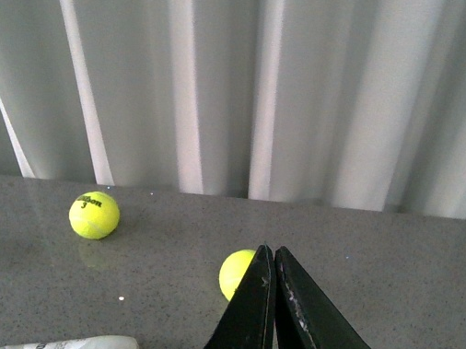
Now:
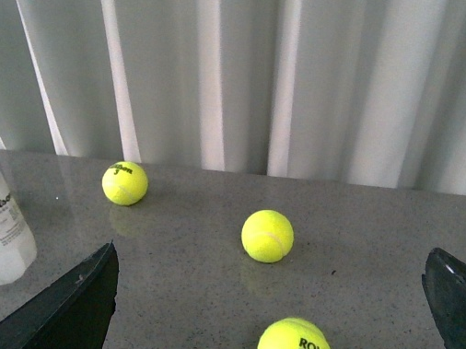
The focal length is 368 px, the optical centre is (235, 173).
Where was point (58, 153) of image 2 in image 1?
[24, 175]
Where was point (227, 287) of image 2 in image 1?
[203, 338]
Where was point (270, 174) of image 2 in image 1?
[251, 197]
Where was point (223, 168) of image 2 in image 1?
[201, 190]
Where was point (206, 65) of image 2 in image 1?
[181, 85]
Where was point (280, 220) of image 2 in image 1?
hidden
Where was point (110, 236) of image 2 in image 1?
[77, 277]
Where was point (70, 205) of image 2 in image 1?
[35, 239]
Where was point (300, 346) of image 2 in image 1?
out of view
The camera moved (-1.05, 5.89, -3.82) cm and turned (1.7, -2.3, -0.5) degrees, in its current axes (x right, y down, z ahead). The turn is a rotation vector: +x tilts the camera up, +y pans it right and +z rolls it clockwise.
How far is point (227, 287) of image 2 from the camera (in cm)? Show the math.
In image 1: (203, 338)
Lens distortion: small
With the camera's turn undone = (203, 338) rotated by (-1.7, 2.3, 0.5) degrees = (216, 351)
Shift in y = 351 - 287 = 64 px
Pixels from centre = 351 - 173 = 178 px
Depth = (focal length * move down - pixels from centre * move ahead) / shift = (368 * 5.89 - 178 * (-3.82)) / 64 = (2167.52 - (-679.96)) / 64 = 2847.48 / 64 = 44.5 cm
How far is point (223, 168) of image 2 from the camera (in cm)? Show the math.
In image 1: (201, 190)
Lens distortion: small
With the camera's turn undone = (201, 190) rotated by (-1.7, 2.3, 0.5) degrees = (216, 201)
Shift in y = 201 - 168 = 33 px
Pixels from centre = 201 - 173 = 28 px
Depth = (focal length * move down - pixels from centre * move ahead) / shift = (368 * 5.89 - 28 * (-3.82)) / 33 = (2167.52 - (-106.96)) / 33 = 2274.48 / 33 = 68.9 cm
